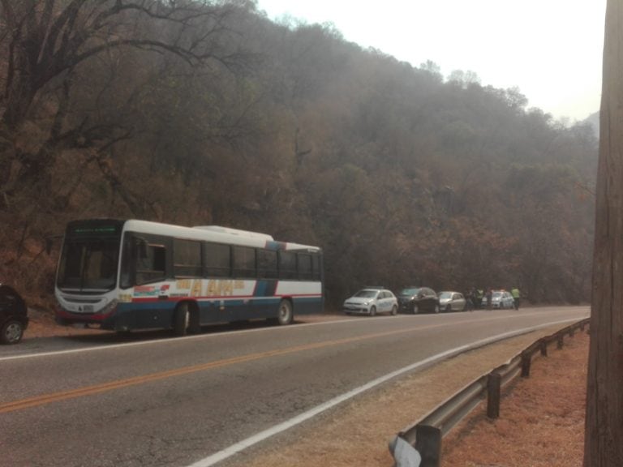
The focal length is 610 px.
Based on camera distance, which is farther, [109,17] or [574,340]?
[109,17]

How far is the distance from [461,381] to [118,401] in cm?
613

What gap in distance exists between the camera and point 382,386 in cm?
1052

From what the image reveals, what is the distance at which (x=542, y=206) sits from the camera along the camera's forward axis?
7475 centimetres

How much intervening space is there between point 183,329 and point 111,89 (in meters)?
13.1

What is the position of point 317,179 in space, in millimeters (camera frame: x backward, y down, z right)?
(-42500, -3741, 422)

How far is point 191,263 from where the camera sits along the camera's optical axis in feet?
55.9

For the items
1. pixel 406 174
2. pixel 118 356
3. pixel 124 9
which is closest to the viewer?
pixel 118 356

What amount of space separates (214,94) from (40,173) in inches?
383

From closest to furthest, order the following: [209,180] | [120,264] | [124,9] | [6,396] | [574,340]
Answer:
1. [6,396]
2. [120,264]
3. [574,340]
4. [124,9]
5. [209,180]

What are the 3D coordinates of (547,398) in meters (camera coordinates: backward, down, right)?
(-9.86, 2.66, 3.79)

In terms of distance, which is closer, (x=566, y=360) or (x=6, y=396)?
(x=6, y=396)

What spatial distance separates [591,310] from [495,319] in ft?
86.7

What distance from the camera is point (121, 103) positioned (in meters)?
25.2

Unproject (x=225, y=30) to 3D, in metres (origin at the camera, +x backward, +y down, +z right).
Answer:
(-25.25, -8.37, -3.56)

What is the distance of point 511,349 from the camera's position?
16719 mm

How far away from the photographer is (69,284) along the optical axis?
591 inches

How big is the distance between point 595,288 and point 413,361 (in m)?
9.76

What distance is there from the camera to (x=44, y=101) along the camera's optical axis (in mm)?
24938

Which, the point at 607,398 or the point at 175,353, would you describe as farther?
the point at 175,353

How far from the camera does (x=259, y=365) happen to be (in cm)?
1198

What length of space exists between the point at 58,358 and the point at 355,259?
27709 millimetres

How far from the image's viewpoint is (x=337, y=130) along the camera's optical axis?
7250cm
